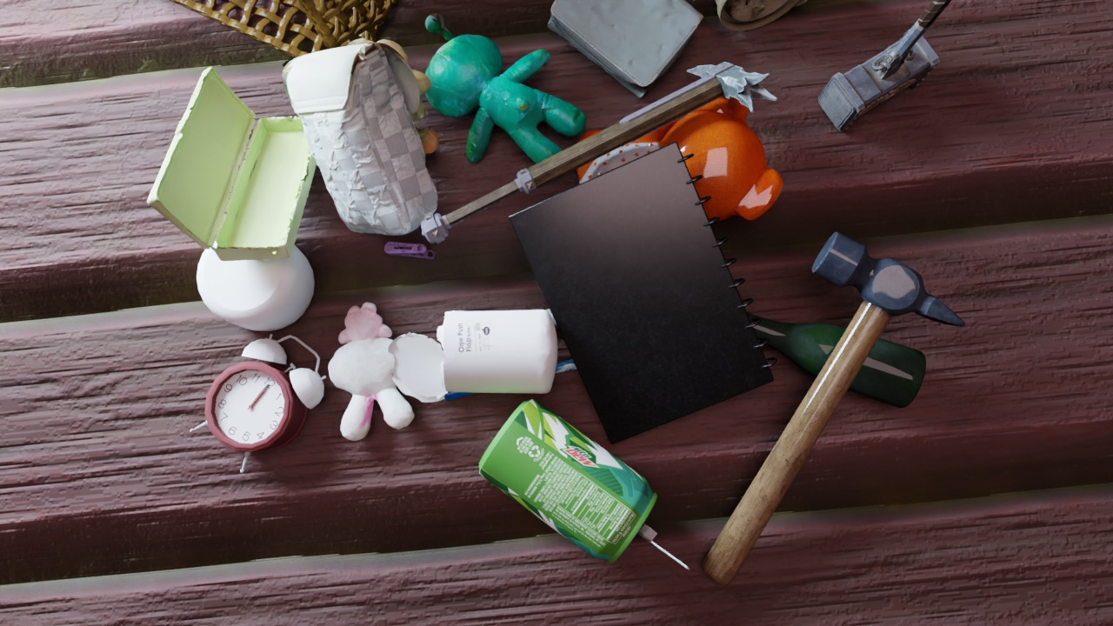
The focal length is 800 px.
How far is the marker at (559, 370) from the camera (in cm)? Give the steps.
Opposite edges: (444, 396), (574, 364)
Actual size across the view: about 12.7 cm
Size in the image = sqrt((574 - 444)^2 + (396 - 364)^2) = 134 px
Distance from the camera = focal length * actual size / size in the image = 800 * 12.7 / 134 = 75.8 cm
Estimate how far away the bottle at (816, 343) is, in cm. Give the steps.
Opposite edges: (751, 324), (923, 381)
Actual size across the view: about 16.7 cm
Size in the image = sqrt((923 - 751)^2 + (381 - 324)^2) = 181 px
Distance from the camera = focal length * actual size / size in the image = 800 * 16.7 / 181 = 73.8 cm
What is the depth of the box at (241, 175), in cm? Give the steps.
Opposite edges: (289, 115), (223, 260)
Actual size across the view: about 14.7 cm
Size in the image = sqrt((289 - 223)^2 + (260 - 115)^2) = 159 px
Distance from the camera = focal length * actual size / size in the image = 800 * 14.7 / 159 = 74.0 cm
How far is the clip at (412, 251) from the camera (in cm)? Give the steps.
Opposite edges: (383, 248), (434, 252)
Actual size across the view: about 4.9 cm
Size in the image = sqrt((434 - 383)^2 + (252 - 248)^2) = 51 px
Distance from the camera = focal length * actual size / size in the image = 800 * 4.9 / 51 = 76.9 cm
